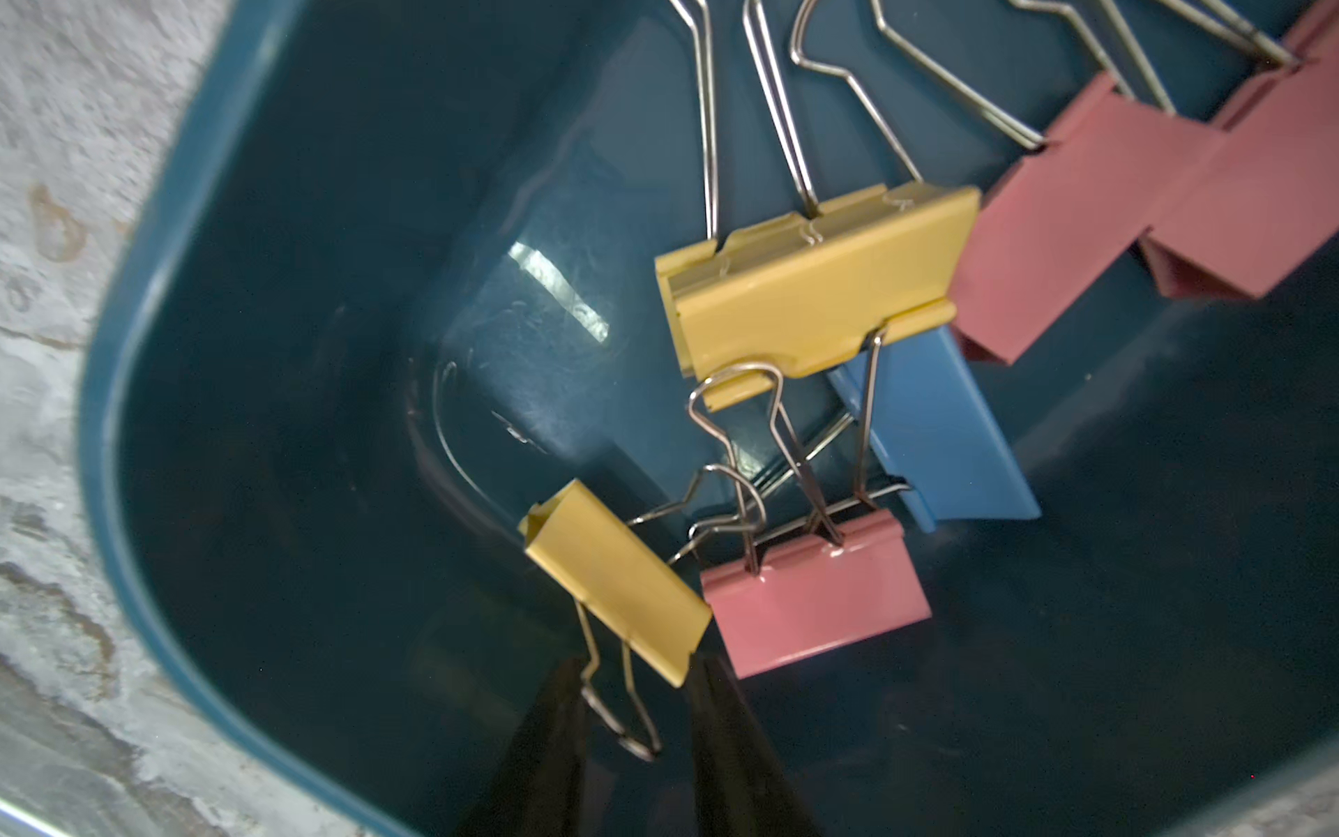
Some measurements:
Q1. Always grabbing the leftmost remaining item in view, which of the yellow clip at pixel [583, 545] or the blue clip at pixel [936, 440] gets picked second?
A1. the blue clip

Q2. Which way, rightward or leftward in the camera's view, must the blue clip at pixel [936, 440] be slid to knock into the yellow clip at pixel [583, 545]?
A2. leftward

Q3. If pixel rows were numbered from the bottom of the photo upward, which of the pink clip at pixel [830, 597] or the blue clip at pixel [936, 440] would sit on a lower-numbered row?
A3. the pink clip

